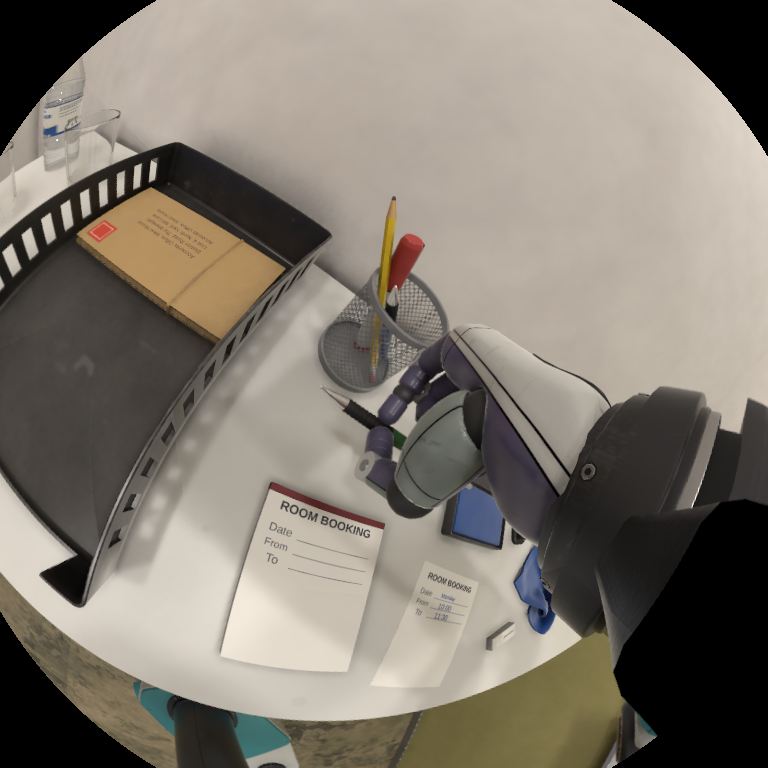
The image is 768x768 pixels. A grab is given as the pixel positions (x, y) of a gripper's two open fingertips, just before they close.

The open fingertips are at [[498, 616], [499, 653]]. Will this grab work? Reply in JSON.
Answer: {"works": true}

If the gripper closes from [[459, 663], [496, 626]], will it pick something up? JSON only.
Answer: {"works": false, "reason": "slips"}

